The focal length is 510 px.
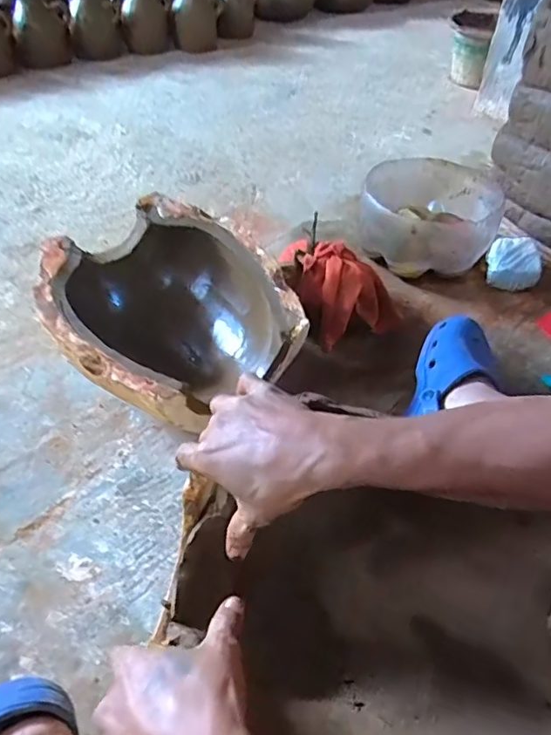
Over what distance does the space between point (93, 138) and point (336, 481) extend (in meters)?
1.24

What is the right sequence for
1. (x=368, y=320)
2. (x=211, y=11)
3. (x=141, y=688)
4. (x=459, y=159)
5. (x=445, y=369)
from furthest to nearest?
(x=211, y=11) → (x=459, y=159) → (x=368, y=320) → (x=445, y=369) → (x=141, y=688)

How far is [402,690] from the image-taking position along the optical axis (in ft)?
1.47

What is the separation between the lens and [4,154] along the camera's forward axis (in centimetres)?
120.3

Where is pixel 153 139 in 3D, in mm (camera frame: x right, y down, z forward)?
(-304, -564, 1275)

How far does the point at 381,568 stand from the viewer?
505 mm

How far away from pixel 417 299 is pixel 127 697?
0.72 meters

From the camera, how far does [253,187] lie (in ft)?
3.73

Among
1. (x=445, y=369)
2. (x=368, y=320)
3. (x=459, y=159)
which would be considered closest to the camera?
(x=445, y=369)

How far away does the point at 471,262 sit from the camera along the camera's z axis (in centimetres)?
87.2

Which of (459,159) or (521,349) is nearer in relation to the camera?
(521,349)

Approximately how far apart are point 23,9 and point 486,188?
147.9 centimetres

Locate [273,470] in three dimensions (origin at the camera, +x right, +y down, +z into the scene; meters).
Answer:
(-0.002, 0.074, 0.369)

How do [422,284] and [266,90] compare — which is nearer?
[422,284]

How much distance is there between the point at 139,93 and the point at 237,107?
1.003 ft

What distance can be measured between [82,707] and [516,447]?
444 mm

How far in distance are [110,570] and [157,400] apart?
0.19 meters

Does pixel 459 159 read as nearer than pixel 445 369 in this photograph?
No

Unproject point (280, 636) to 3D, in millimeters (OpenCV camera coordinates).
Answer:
(5, 258, 491)

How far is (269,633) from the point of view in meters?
0.49

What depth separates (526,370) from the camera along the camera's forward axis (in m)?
0.76

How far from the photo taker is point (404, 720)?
1.377ft

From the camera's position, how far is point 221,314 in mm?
739
